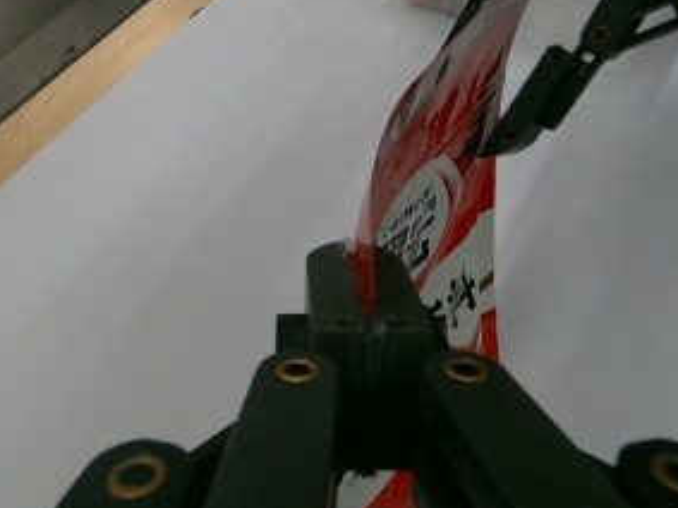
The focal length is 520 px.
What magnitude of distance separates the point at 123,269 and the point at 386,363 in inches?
12.08

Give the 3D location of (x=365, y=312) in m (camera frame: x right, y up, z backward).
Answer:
(0.004, -0.010, -0.091)

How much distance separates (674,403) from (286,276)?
229 mm

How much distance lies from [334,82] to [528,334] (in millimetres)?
253

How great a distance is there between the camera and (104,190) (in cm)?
38.6

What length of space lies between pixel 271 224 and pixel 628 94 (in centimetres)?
29.0

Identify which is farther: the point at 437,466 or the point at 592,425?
the point at 592,425

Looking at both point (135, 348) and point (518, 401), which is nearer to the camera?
point (518, 401)

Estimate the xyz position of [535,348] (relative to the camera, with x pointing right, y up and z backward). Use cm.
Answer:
(11.3, -5.5, -31.1)

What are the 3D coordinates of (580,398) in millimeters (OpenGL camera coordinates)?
(132, -80, -296)

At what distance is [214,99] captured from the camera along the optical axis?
432mm

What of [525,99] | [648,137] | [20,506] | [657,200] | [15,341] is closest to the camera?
[525,99]

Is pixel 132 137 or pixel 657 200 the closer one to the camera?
pixel 657 200

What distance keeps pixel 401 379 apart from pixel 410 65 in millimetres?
401

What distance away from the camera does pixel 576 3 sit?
40.8 centimetres

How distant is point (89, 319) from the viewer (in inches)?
12.98

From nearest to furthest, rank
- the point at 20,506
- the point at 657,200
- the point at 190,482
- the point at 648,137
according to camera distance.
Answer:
the point at 190,482 < the point at 20,506 < the point at 657,200 < the point at 648,137

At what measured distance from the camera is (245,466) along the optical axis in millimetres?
56

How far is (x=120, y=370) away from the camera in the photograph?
0.31 metres

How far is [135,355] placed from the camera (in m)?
0.32

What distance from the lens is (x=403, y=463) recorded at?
3.35 inches

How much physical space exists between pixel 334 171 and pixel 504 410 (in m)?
0.33

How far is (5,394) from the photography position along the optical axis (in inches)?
12.01
